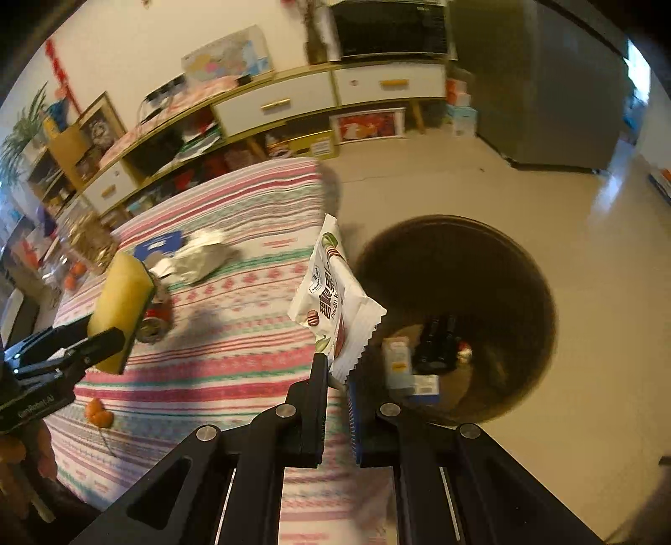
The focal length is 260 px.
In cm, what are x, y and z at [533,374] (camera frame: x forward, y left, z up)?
(19.4, -19.6, -8.0)

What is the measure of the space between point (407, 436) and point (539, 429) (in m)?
0.556

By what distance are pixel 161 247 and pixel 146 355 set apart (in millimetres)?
158

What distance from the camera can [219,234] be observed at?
253mm

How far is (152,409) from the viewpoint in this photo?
0.209 meters

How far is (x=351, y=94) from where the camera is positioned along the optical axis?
0.795 m

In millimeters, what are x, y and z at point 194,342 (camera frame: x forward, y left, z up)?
(245, 153, -52)

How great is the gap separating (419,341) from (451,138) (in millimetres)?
1016

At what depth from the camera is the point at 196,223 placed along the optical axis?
0.360 m

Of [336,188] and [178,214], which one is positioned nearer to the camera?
[178,214]

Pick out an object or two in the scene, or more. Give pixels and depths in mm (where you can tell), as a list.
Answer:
- pale glossy floor (545,201): 676 mm
- round dark bin (503,260): 294 mm
- white snack packet (336,294)

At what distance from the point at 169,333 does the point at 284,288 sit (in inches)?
6.05

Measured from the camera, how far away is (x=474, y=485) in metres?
0.044

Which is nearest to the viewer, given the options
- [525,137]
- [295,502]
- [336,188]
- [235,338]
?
[295,502]

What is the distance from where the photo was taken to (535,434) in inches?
14.08

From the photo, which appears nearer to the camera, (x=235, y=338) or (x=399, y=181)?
(x=235, y=338)

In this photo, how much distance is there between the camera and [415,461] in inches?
2.09

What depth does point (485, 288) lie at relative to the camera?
0.348 m
